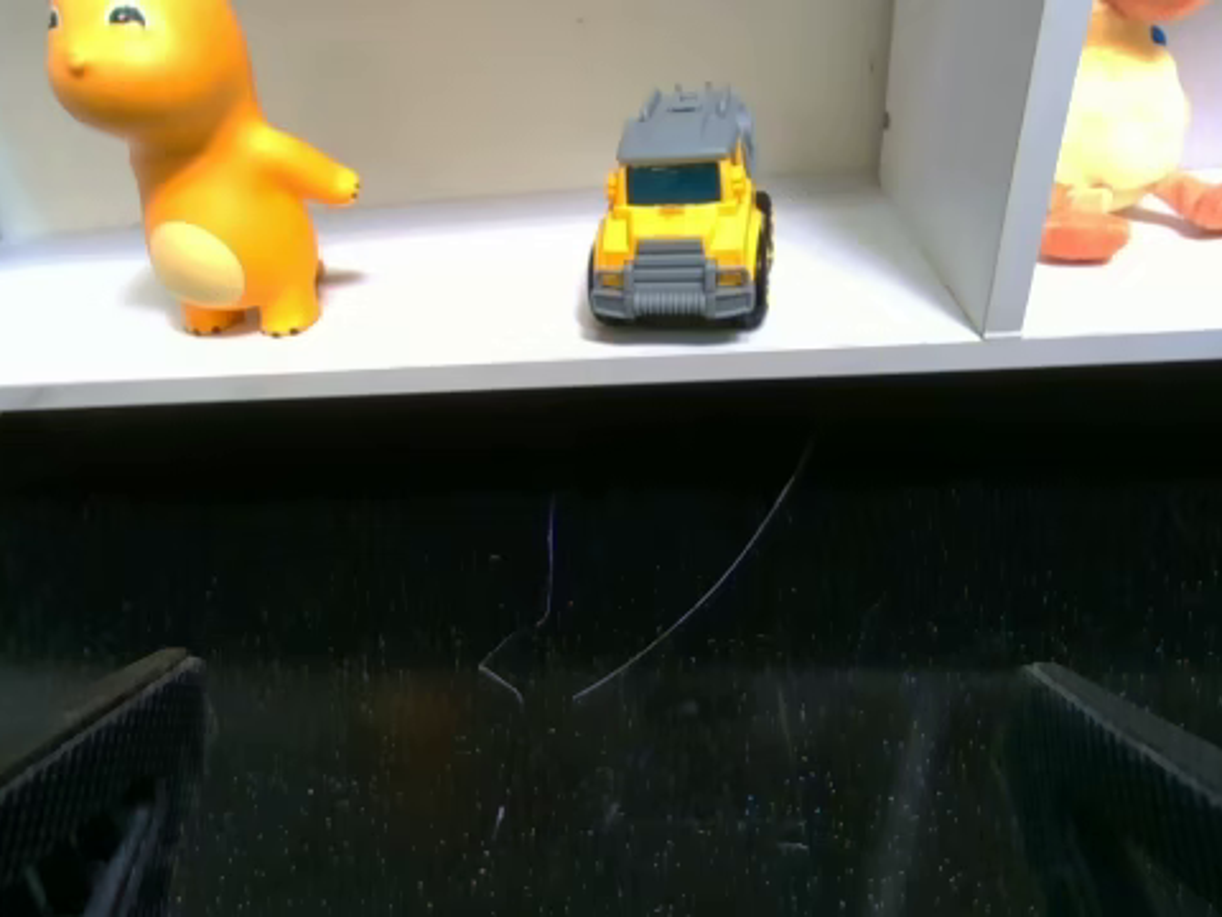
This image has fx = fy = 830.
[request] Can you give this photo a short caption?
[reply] Toys on a white shelf
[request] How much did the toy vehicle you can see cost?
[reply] I can't tell its price from what I see.
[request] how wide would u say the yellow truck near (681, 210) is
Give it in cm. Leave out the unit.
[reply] 6.4
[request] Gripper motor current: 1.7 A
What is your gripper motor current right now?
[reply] My gripper motor current is 1.7 A.
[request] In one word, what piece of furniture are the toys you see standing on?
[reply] Shelf
